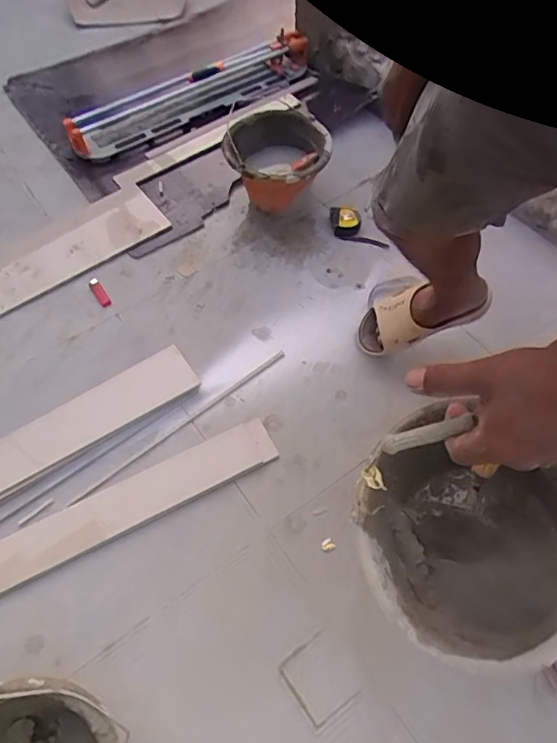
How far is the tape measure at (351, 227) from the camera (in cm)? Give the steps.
Opposite edges: (333, 232), (388, 244)
Real size ≈ 14.4 cm
Size in pixels = √((388 - 333)² + (244 - 232)²) = 56 px
Focal length ≈ 520 px
Distance = focal length · real size / size in pixels = 520 · 14.4 / 56 = 133.7 cm
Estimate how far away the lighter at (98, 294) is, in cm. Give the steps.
Opposite edges: (91, 279), (108, 306)
Real size ≈ 7.7 cm
Size in pixels = √((108 - 91)² + (306 - 279)²) = 32 px
Distance = focal length · real size / size in pixels = 520 · 7.7 / 32 = 125.1 cm
